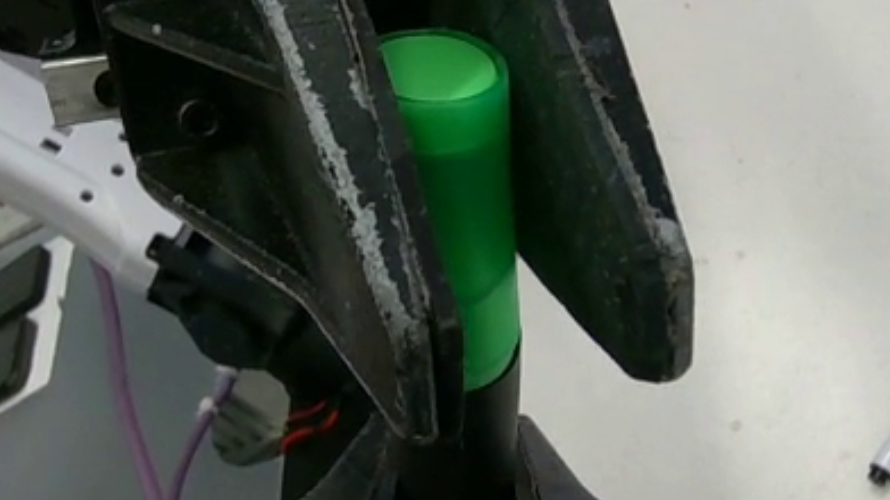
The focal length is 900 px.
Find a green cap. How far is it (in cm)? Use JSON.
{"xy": [450, 76], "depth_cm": 8.5}
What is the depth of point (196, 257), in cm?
40.2
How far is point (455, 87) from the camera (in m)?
0.084
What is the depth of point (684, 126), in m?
0.510
